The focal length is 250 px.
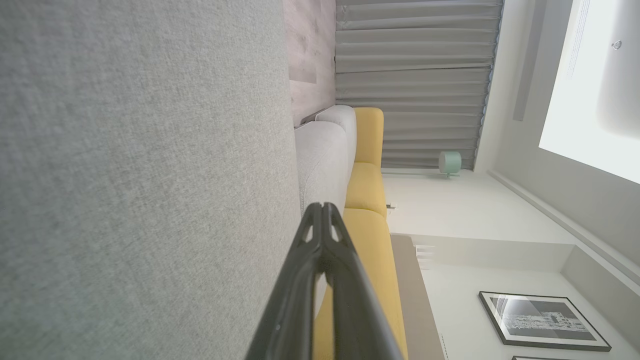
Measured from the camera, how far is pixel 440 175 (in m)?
3.364

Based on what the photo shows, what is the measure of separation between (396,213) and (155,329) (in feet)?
7.746

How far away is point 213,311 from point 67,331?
3.68 inches

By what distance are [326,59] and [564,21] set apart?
2.337m

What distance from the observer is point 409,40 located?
310.1cm

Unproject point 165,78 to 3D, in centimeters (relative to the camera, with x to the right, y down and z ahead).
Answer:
(-8.5, -6.2, 12.9)

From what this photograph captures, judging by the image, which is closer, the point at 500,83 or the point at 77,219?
the point at 77,219

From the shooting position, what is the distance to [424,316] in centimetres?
127.8

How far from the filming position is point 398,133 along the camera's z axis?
11.679ft

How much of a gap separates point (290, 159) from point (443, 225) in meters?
2.104

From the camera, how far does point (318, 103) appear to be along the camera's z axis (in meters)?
2.320

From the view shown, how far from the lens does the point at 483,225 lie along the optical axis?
2078mm

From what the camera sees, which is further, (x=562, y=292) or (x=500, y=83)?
(x=500, y=83)

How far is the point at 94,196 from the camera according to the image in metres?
0.097

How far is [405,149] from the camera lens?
11.936 ft

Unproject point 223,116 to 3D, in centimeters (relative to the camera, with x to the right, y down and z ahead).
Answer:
(-7.3, -5.6, 18.0)

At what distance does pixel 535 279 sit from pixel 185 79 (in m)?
2.482

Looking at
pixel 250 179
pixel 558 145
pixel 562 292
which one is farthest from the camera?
pixel 558 145

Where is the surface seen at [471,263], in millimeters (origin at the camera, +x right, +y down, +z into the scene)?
(1227, 589, 1974)

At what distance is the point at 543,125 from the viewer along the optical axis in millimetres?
2455

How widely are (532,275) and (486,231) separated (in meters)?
0.455

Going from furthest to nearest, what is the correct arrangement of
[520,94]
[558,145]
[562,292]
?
[520,94] → [558,145] → [562,292]

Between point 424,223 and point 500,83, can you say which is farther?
point 500,83
